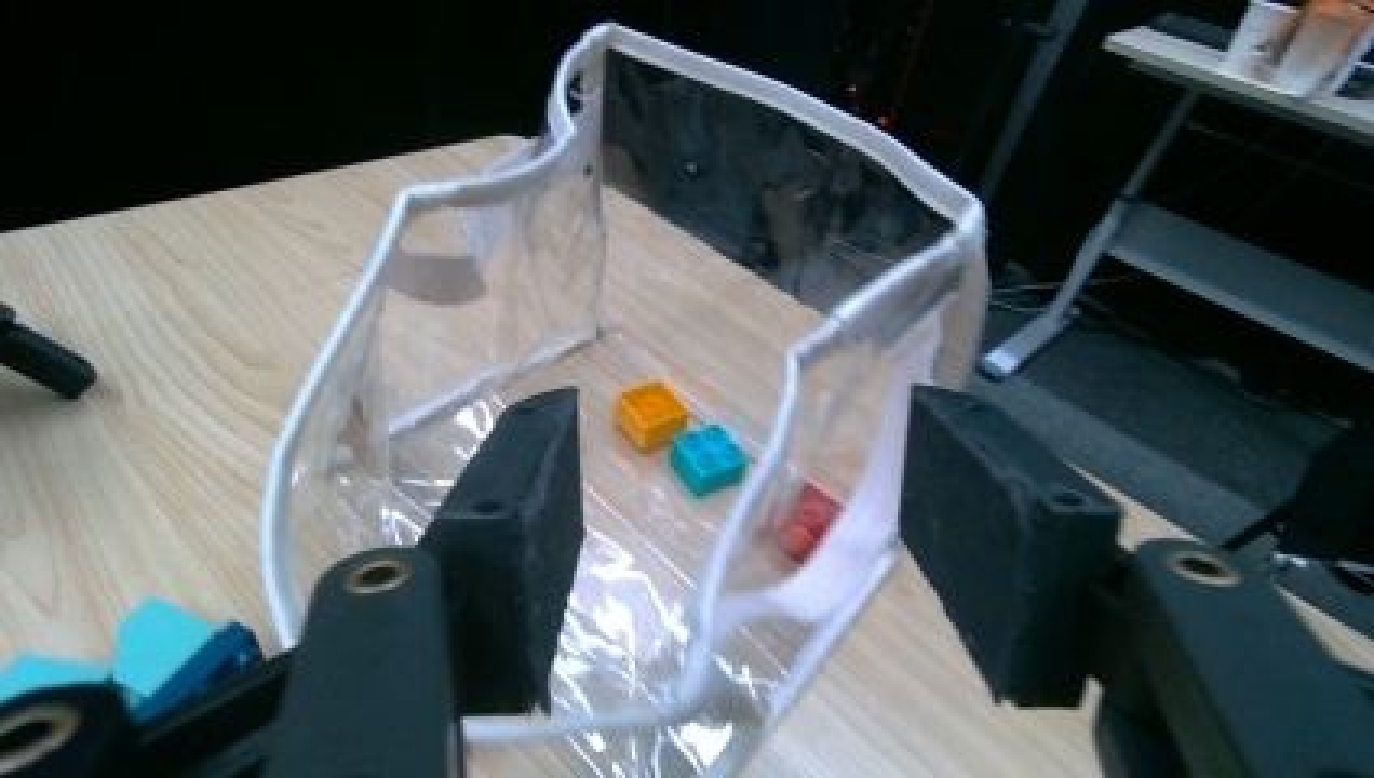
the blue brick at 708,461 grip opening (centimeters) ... 4.0
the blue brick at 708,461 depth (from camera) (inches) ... 15.0
